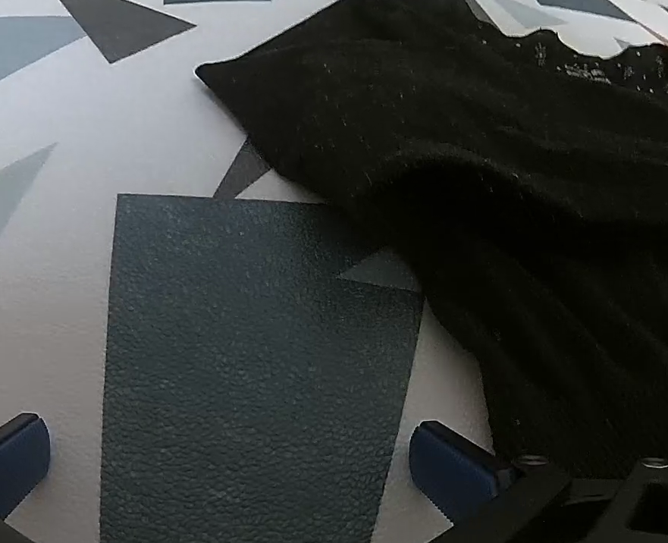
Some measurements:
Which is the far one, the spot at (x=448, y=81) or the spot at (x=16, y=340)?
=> spot at (x=448, y=81)
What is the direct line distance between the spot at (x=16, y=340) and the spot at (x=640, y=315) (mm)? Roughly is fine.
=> 218
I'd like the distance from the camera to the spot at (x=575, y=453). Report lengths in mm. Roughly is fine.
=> 159
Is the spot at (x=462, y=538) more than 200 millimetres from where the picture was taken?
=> No
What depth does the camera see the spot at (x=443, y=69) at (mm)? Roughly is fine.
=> 240
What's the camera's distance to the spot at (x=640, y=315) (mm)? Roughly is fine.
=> 190
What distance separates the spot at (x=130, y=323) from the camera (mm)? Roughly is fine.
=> 169
